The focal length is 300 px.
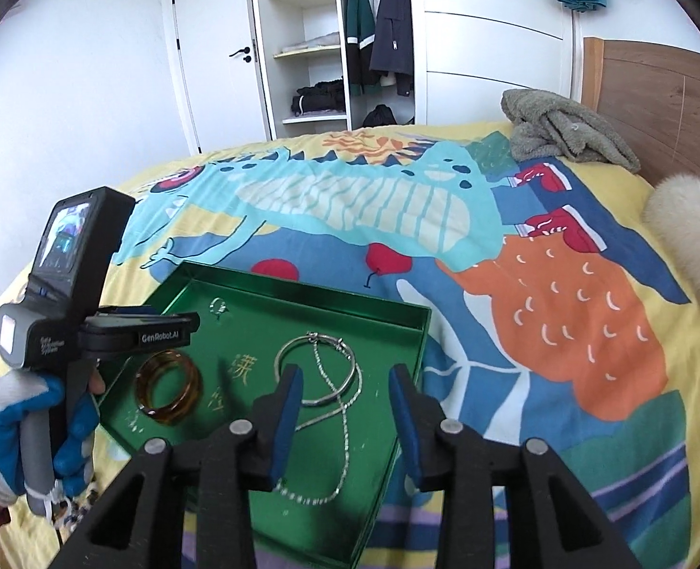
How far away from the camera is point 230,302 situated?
312mm

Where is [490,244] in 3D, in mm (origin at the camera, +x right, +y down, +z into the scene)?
(182, -53, 349)

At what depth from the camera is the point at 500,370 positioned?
20.7 centimetres

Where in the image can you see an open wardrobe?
[331, 53]

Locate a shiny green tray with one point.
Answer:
(412, 349)

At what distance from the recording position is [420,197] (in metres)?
0.455

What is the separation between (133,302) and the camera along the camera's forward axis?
327 mm

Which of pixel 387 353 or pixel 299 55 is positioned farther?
pixel 299 55

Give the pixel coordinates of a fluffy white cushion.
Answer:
[690, 239]

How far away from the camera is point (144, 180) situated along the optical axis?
843 mm

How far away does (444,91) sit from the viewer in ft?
3.389

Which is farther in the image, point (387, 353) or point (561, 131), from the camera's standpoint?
point (561, 131)

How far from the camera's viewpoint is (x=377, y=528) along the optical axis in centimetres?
14.5

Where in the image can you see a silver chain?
(345, 445)

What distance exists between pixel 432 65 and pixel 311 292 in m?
1.231

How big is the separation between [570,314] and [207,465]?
30.2 cm

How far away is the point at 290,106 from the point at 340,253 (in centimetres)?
143.9

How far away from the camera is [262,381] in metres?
0.240

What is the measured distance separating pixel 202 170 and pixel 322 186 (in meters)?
0.464

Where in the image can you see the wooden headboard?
(661, 82)

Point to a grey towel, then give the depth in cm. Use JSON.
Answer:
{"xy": [561, 129], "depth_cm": 40.2}

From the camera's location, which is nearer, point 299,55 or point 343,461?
point 343,461

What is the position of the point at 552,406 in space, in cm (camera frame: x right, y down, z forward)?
(15.8, 9.3, 17.4)
